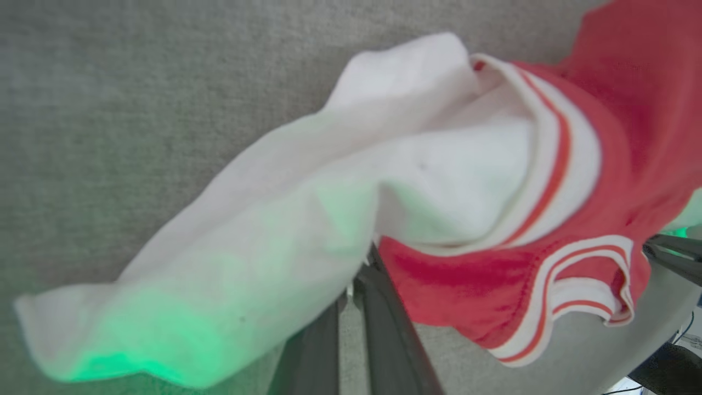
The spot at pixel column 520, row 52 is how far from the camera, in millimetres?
Approximately 122 mm

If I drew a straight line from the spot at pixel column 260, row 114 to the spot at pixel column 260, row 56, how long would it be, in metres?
Approximately 0.017 m

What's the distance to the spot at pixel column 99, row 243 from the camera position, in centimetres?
Approximately 6.8 cm

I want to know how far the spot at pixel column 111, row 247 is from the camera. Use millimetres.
Approximately 69 mm

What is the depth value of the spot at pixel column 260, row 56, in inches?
Approximately 3.1 in

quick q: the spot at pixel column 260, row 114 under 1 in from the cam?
No

